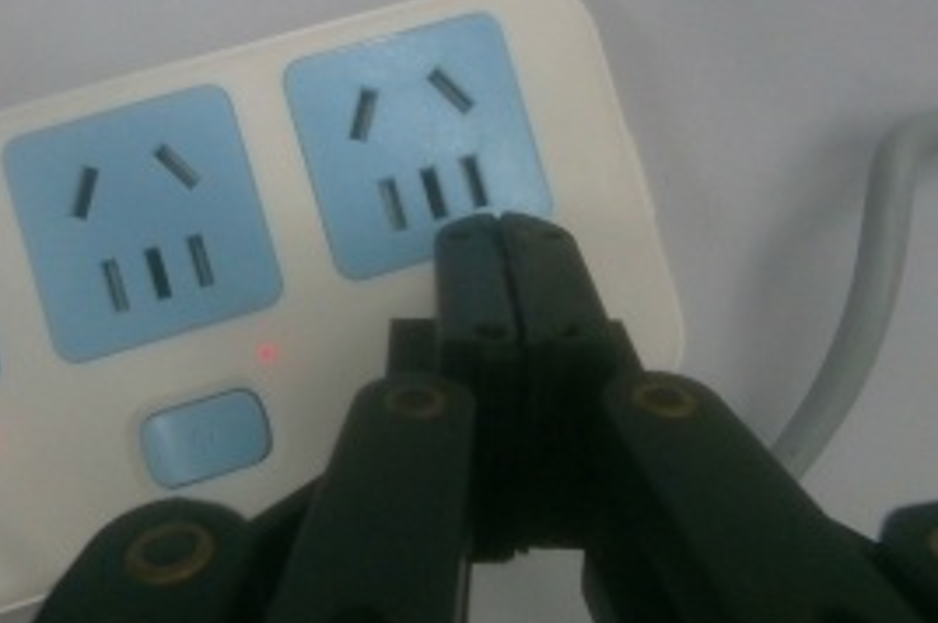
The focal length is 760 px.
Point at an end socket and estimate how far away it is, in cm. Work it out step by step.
Position in the image: (414, 169)
Opposite edges: (312, 174), (524, 114)
Size in the image = √((524 - 312)² + (174 - 114)²) = 220 px
True size ≈ 3.4 cm
Depth = focal length × true size / size in the image = 760 × 3.4 / 220 = 11.7 cm
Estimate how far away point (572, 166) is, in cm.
11.8
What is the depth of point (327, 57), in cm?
11.5
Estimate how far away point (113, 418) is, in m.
0.110
